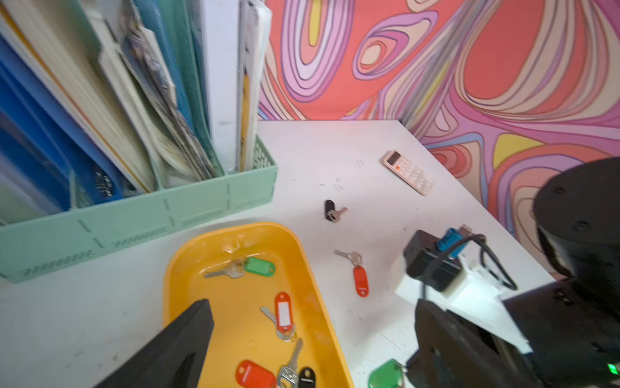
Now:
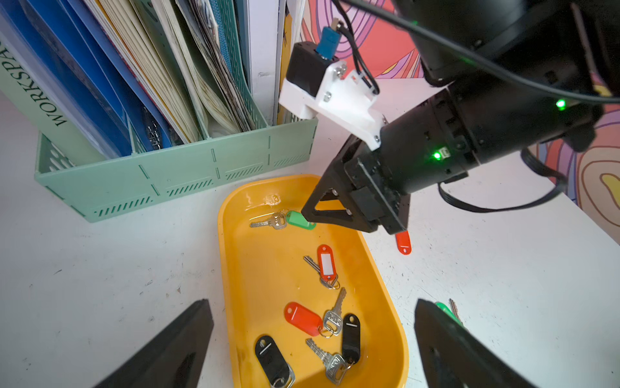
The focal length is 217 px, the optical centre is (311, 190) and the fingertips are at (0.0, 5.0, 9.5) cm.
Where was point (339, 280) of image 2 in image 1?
[296, 331]
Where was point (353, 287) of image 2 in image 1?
[310, 338]
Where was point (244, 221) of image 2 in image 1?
[198, 272]
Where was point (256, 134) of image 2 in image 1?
[214, 182]
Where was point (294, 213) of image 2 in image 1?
[253, 260]
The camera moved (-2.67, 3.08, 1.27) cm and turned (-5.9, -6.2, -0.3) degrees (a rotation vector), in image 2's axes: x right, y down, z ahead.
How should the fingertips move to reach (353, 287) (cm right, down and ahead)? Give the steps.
Same point in image 1: (310, 338)
Lens distortion: small
With the camera's turn undone = (310, 338) rotated by (5.9, 6.2, 0.3) degrees = (332, 308)
Parallax in x = 332 - 353 = -21 px
Pixels from centre = 332 - 311 = 21 px
Depth = (focal length · move right - pixels from centre · move ahead) / parallax = (217 · (-2.67) - 21 · 1.27) / (-21) = (-579.39 - 26.67) / (-21) = -606.06 / (-21) = 28.9 cm
Right of the camera ≈ 5.6 cm
Down from the camera ≈ 12.1 cm
Offset = (right, down, depth) - fingertips = (5.6, 12.1, 28.9) - (0.0, 5.0, 9.5) = (5.6, 7.1, 19.4) cm
Between the fingers? no
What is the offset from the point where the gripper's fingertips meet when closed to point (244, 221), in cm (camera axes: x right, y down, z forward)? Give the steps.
Same point in image 1: (198, 272)
Lens distortion: small, but non-square pixels can throw off triangulation
Estimated depth ≈ 31.6 cm
Right of the camera ≈ -9.7 cm
Down from the camera ≈ 4.2 cm
Offset = (right, down, depth) - fingertips = (-9.7, 4.2, 31.6) - (0.0, 5.0, 9.5) = (-9.7, -0.8, 22.1) cm
Between the fingers? no
